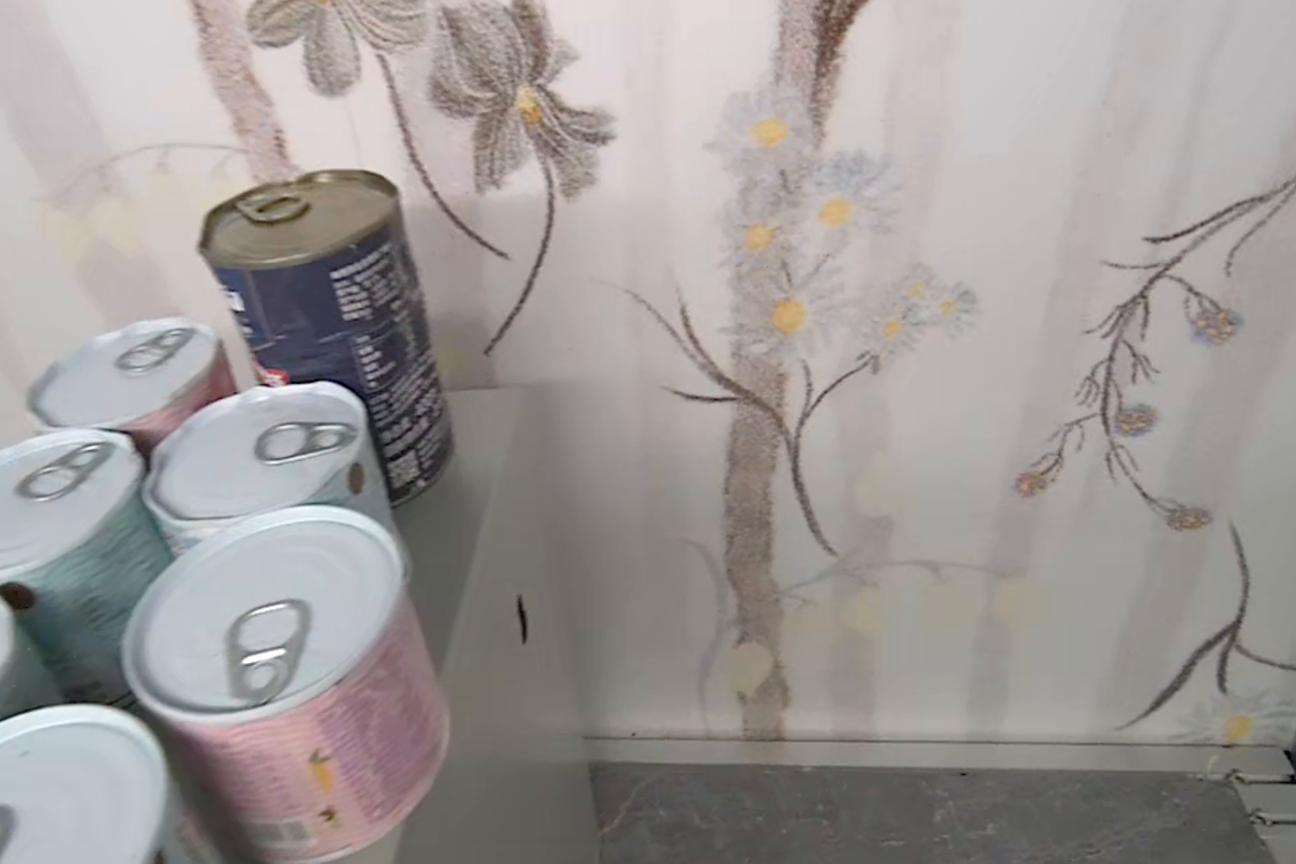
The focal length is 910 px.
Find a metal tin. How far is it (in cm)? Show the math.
Position in the image: (306, 247)
Edges: (257, 362), (426, 320)
Size in the image = √((426 - 257)² + (362 - 320)²) = 174 px
Actual size ≈ 6.3 cm
Distance = focal length × actual size / size in the image = 910 × 6.3 / 174 = 32.9 cm
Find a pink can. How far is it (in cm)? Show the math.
Position in the image: (144, 376)
Edges: (71, 428), (214, 333)
Size in the image = √((214 - 71)² + (428 - 333)²) = 172 px
Actual size ≈ 6.5 cm
Distance = focal length × actual size / size in the image = 910 × 6.5 / 172 = 34.4 cm
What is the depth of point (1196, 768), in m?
0.646
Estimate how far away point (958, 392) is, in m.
0.544
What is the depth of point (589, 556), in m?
0.643
